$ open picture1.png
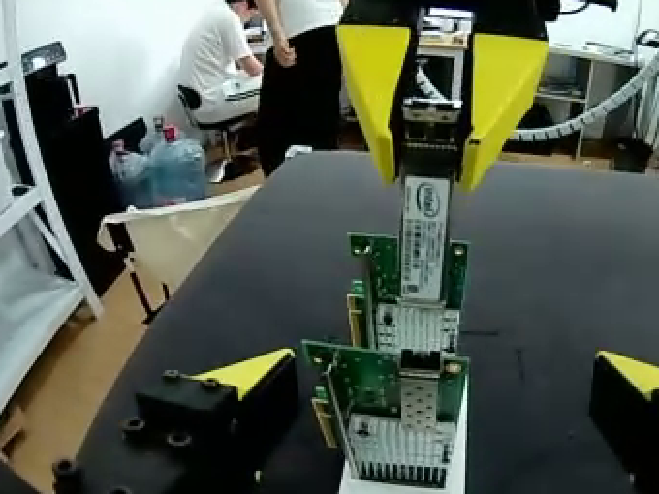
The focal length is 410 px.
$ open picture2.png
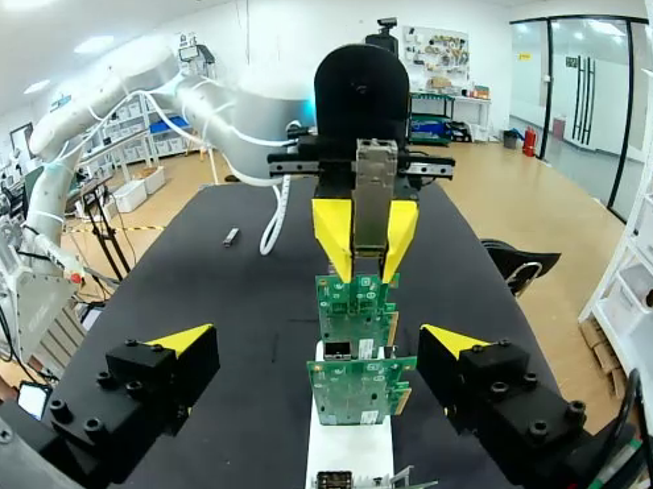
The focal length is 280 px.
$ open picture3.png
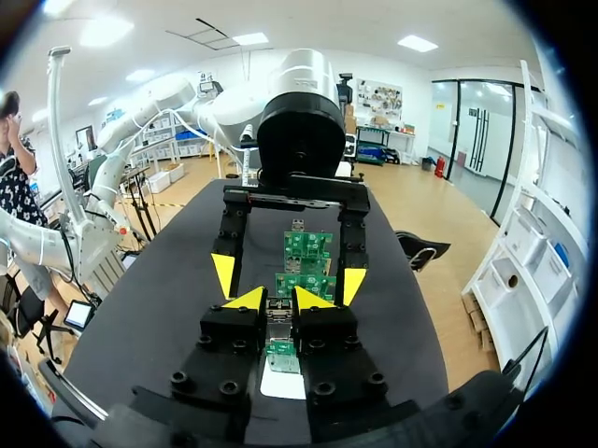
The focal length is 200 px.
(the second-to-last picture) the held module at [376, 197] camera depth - 0.10 m.
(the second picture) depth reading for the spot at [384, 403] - 0.18 m.
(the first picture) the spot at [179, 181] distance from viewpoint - 1.87 m.
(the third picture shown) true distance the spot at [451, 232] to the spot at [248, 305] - 2.47 m.
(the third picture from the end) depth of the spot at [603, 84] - 2.06 m.
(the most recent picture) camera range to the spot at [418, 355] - 0.21 m.
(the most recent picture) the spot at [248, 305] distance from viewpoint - 0.09 m.
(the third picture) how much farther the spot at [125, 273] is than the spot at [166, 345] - 0.13 m.
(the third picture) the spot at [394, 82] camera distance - 3.12 m.
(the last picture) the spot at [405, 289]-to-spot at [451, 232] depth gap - 1.33 m.
